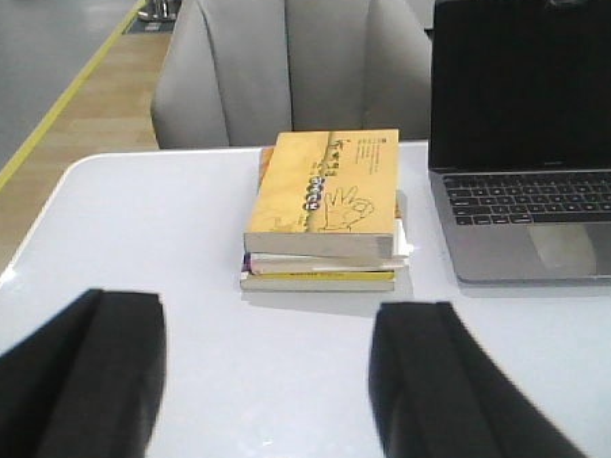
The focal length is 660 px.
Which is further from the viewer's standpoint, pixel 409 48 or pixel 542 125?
pixel 409 48

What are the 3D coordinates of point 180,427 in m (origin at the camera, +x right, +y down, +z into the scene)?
(-0.101, 0.159, 0.543)

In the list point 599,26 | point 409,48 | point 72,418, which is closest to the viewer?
point 72,418

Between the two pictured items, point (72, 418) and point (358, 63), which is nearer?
point (72, 418)

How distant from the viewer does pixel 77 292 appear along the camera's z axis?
67.7cm

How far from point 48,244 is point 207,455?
0.351m

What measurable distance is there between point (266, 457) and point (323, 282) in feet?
0.639

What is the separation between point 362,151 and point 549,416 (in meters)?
0.344

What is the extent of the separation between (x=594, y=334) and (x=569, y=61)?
12.81 inches

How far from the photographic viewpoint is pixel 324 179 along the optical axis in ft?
2.352

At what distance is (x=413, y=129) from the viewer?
1.089 metres

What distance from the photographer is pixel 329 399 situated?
563mm

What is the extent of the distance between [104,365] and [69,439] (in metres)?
0.015

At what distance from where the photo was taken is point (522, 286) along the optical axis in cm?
66.3

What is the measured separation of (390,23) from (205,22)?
30.7 centimetres

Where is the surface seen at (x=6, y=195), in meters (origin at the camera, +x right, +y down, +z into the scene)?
(-1.057, -0.117, 2.309)

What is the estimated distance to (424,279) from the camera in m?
0.678

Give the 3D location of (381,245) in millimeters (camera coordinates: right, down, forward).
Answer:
(72, 16, 636)

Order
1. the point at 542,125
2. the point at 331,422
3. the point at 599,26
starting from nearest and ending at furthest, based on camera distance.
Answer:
1. the point at 331,422
2. the point at 599,26
3. the point at 542,125

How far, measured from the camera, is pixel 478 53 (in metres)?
0.762

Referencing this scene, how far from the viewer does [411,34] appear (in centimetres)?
107.4

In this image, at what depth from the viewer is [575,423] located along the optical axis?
1.757ft

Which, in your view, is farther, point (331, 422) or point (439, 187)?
point (439, 187)
